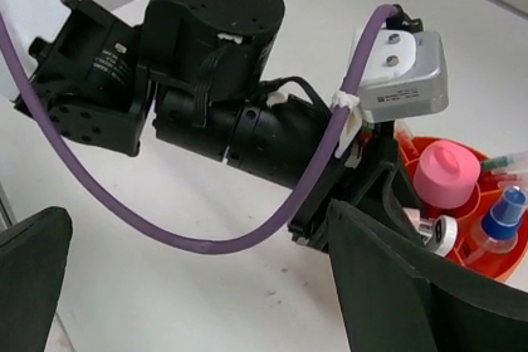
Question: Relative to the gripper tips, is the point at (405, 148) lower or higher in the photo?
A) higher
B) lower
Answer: A)

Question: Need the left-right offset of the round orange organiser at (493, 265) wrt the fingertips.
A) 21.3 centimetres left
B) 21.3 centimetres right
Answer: B)

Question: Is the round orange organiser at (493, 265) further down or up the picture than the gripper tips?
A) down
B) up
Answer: A)

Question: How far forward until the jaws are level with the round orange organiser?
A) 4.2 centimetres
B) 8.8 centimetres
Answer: B)

